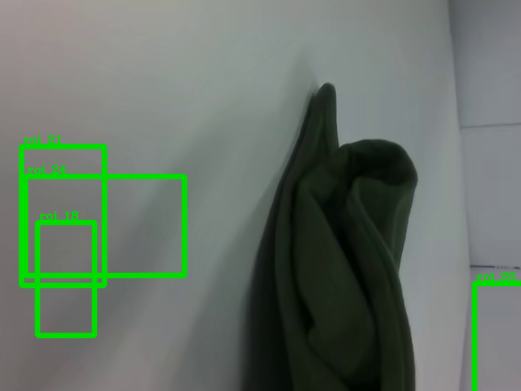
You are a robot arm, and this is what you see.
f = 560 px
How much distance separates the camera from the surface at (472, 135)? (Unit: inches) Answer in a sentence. It's about 41.4 inches away.
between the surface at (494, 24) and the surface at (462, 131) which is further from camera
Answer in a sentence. The surface at (462, 131) is more distant.
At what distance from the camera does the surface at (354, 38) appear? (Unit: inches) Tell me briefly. Looks like 16.1 inches.
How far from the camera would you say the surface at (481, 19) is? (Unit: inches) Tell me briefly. Looks like 35.8 inches.
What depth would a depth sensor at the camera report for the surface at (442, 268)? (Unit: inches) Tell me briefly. About 32.8 inches.
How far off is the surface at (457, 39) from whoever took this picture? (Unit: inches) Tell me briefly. 37.1 inches or so.
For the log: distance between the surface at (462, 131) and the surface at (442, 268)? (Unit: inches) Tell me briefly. Looks like 13.1 inches.
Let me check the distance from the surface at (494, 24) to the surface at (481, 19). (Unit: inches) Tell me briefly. Best guess: 0.9 inches.
